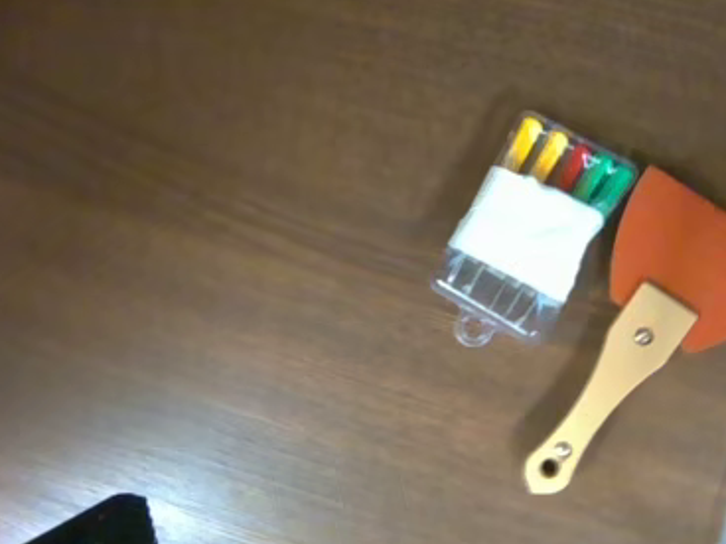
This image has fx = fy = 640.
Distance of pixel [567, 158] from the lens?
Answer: Approximately 34 centimetres.
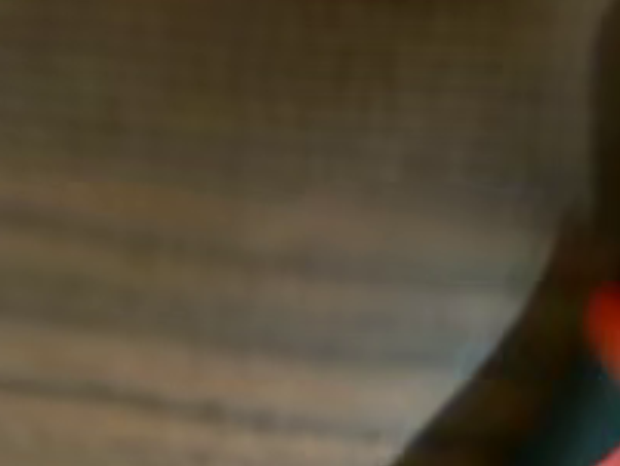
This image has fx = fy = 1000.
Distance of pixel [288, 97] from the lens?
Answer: Approximately 10 centimetres.
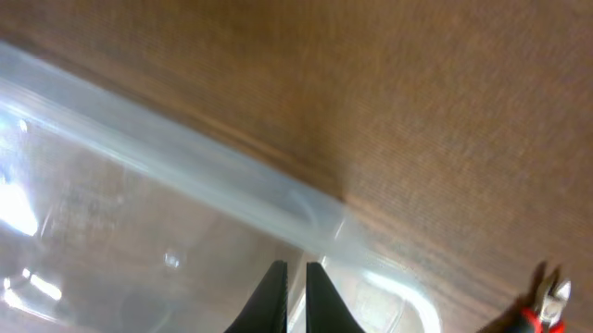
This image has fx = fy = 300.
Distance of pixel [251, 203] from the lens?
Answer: Approximately 18 centimetres.
